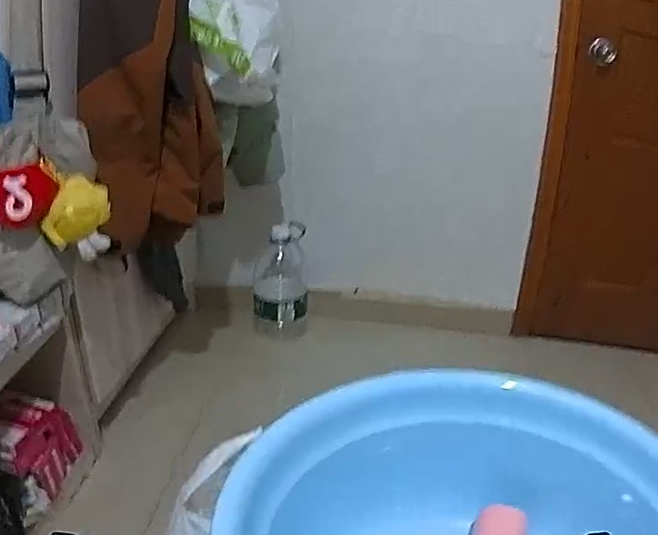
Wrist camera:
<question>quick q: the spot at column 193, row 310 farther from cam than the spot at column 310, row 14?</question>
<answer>yes</answer>
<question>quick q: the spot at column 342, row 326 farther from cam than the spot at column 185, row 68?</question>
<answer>yes</answer>
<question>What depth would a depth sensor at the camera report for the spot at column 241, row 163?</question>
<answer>That's 1.42m.</answer>
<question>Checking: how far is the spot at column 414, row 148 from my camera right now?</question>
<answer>Roughly 1.59m.</answer>
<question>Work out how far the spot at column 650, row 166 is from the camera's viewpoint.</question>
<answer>About 1.48m.</answer>
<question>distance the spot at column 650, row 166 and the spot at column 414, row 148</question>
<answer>That's roughly 0.71m.</answer>
